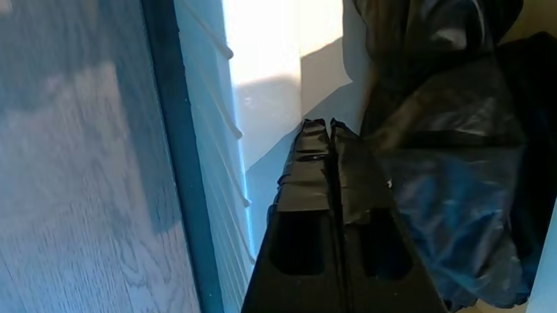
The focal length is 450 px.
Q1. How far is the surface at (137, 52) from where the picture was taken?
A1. 49.8 cm

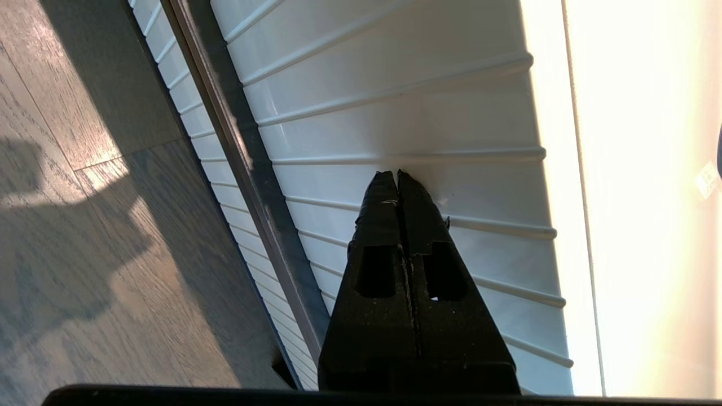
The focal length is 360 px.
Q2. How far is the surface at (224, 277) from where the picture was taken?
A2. 46.3 cm

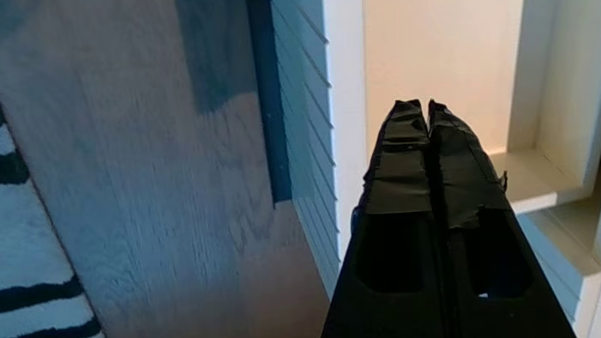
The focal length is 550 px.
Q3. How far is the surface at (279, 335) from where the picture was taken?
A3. 93.6 cm

